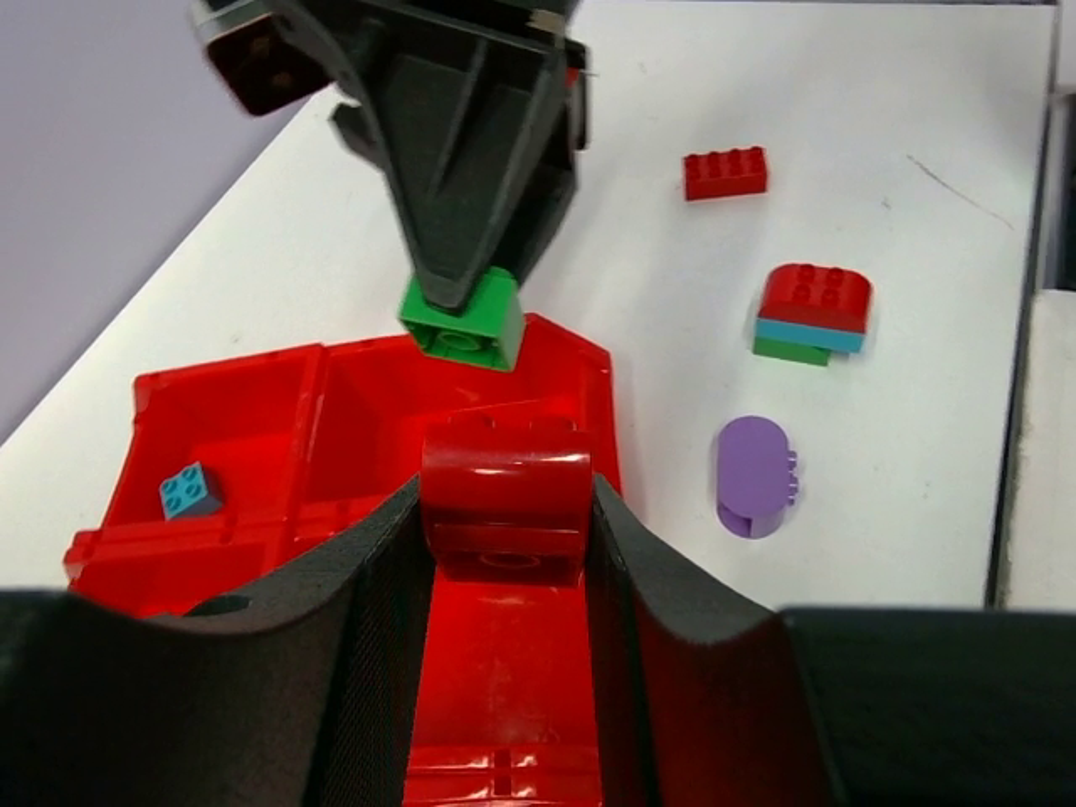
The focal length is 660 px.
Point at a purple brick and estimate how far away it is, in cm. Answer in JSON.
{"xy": [757, 461], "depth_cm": 36.4}
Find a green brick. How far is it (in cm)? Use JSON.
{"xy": [483, 337], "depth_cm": 19.6}
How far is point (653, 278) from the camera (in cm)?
49.1
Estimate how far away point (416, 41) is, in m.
0.202
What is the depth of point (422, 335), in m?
0.204
